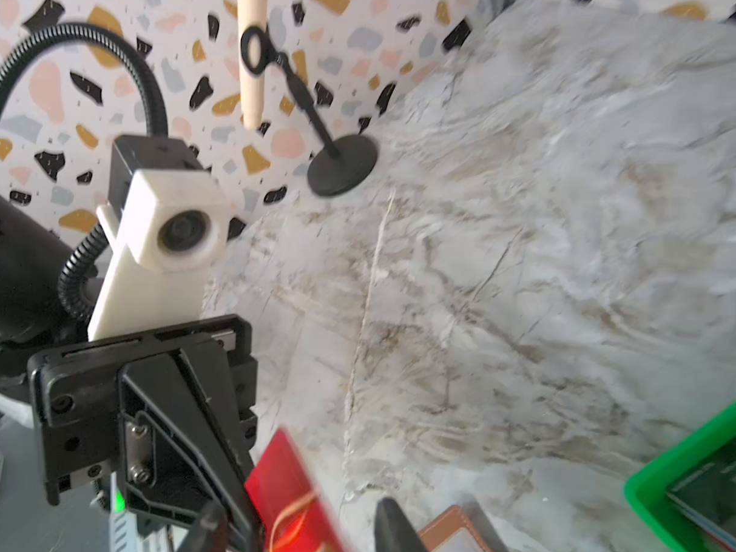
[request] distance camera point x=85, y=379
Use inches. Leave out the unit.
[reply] 5.5
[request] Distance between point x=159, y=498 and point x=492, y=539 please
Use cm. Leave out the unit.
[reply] 24.9
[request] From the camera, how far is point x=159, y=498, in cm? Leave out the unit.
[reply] 15.1
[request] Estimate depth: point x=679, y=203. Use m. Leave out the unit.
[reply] 0.403
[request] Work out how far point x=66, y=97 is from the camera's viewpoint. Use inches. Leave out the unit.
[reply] 19.8
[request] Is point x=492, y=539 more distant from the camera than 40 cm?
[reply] no
